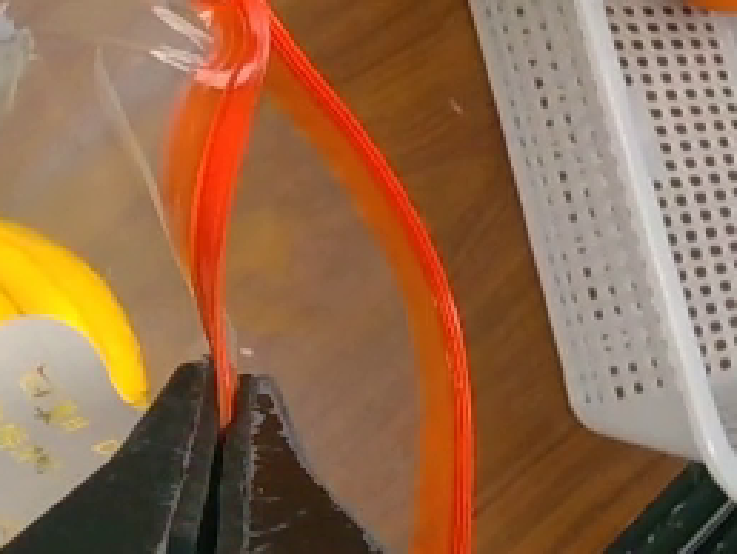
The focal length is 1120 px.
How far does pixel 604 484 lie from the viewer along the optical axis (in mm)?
522

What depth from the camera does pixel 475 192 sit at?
51.6 cm

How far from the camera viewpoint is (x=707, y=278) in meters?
0.583

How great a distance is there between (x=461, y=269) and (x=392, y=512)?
0.369 feet

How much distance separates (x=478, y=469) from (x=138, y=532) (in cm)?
40.3

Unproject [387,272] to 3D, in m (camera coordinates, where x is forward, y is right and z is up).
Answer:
(0.479, 0.007, 0.002)

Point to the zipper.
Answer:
(387, 229)

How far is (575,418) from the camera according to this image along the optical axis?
1.705ft

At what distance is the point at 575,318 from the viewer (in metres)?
0.478

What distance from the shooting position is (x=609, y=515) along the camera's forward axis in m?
0.520

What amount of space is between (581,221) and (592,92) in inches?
2.17

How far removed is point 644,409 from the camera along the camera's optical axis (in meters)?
0.449

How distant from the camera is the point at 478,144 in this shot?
52.2 centimetres

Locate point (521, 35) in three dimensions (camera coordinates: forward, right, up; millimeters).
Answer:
(472, 64, 103)
